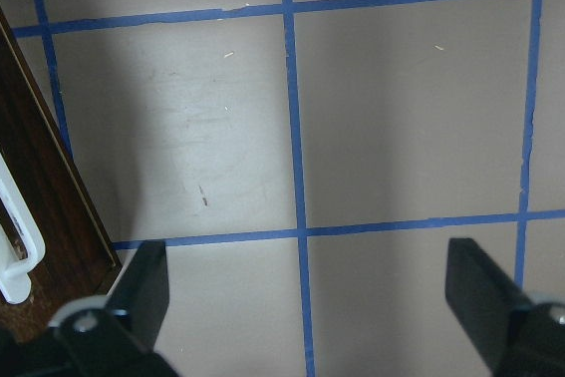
the handle target offset from the jaw tips (cm): 20.1 to the left / 9.1 down / 14.9 forward
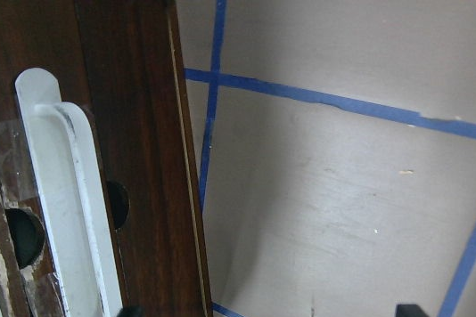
the handle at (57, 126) target offset from the jaw tips (cm): 12.3 to the left / 7.0 up / 10.6 forward
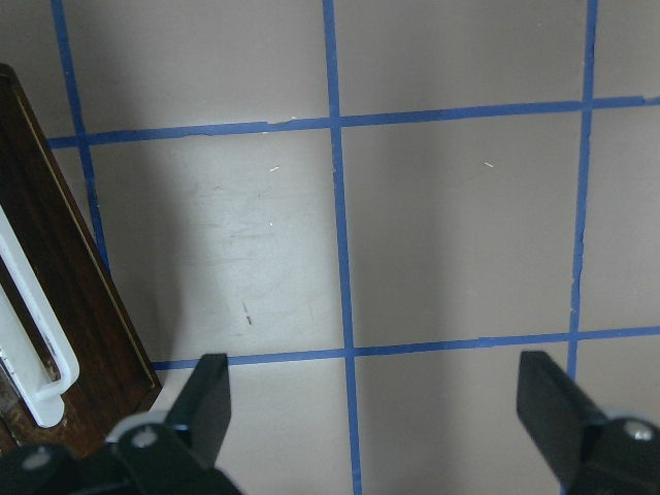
the handle target offset from the jaw tips (cm): 21.7 to the left / 9.3 down / 14.5 forward
